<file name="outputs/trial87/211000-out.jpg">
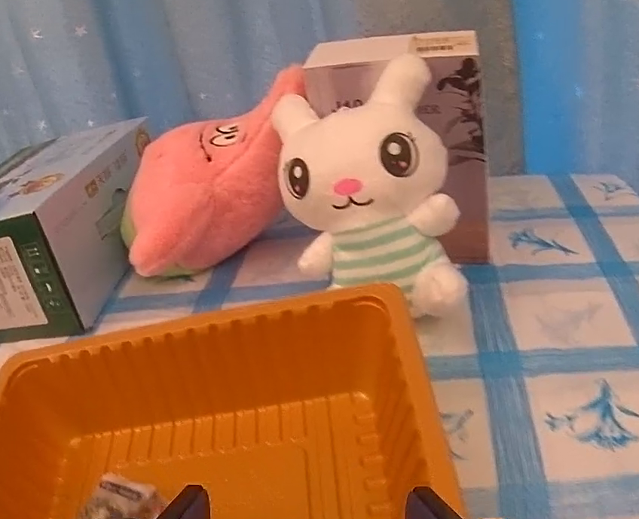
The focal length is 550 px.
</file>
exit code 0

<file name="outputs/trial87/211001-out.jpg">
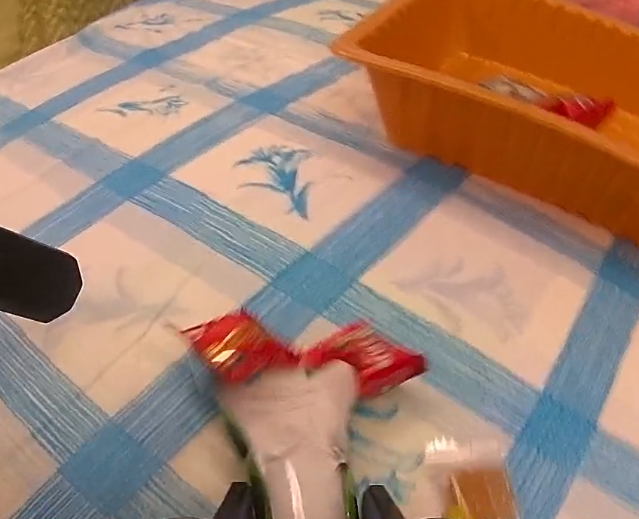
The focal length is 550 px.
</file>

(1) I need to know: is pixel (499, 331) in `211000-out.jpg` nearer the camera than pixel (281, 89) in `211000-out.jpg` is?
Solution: Yes
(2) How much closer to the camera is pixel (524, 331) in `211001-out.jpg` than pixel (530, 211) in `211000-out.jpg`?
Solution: 314 millimetres
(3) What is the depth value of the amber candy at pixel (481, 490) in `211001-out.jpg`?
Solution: 161 millimetres
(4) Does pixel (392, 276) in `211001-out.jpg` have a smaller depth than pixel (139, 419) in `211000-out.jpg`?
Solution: Yes
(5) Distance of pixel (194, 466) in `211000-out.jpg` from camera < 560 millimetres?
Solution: Yes
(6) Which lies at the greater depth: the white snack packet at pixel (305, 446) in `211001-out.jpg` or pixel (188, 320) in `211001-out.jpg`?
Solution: Pixel (188, 320) in `211001-out.jpg`
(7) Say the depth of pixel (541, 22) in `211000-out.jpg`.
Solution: 561 millimetres
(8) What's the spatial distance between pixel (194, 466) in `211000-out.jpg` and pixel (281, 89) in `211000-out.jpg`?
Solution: 299 millimetres
